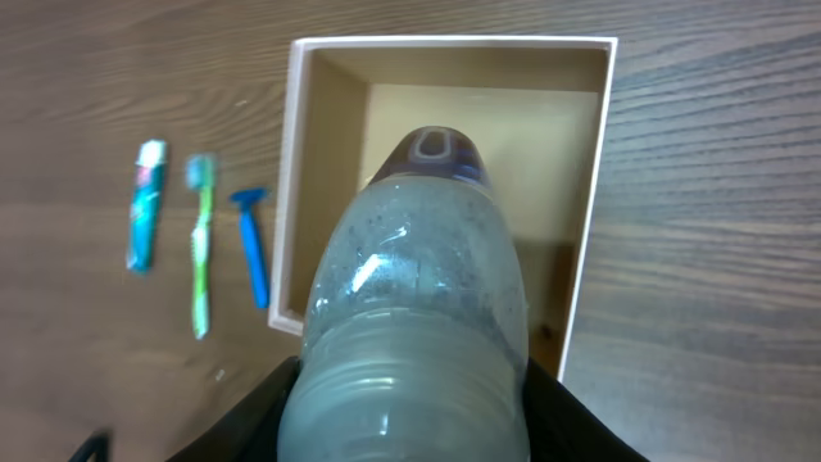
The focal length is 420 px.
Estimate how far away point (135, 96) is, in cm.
47.3
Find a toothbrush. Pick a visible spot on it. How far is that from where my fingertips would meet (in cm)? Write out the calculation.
Where the fingertips would meet: at (405, 382), depth: about 9.5 cm
Toothbrush: at (200, 168), depth: about 42.2 cm
Ahead = object depth - fingertip depth = 42.2 - 9.5 = 32.7 cm
Right of the fingertips: about -21.0 cm
Down from the fingertips: about -9.7 cm
Straight-line distance = sqrt(ahead^2 + right^2 + down^2) = sqrt(32.7^2 + (-21.0)^2 + (-9.7)^2) = 40.1 cm
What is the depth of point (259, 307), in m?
0.41
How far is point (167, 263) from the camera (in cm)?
46.5
